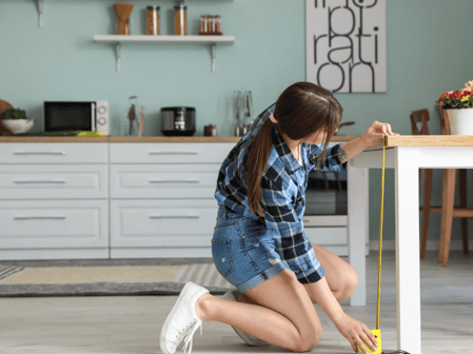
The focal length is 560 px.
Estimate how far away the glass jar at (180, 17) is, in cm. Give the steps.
Edges: (180, 3), (180, 35)
Physical span ≈ 23.2 cm
Span in the image = 35 - 3 = 32 px
Distance = focal length * physical span / span in the image = 560 * 23.2 / 32 = 406.0 cm
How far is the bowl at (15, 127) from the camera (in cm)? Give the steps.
Edges: (2, 124), (33, 123)
Physical span ≈ 21.5 cm
Span in the image = sqrt((33 - 2)^2 + (124 - 123)^2) = 31 px
Distance = focal length * physical span / span in the image = 560 * 21.5 / 31 = 388.4 cm
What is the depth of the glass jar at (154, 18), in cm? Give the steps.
Edges: (153, 5), (153, 35)
Physical span ≈ 21.6 cm
Span in the image = 35 - 5 = 30 px
Distance = focal length * physical span / span in the image = 560 * 21.6 / 30 = 403.2 cm
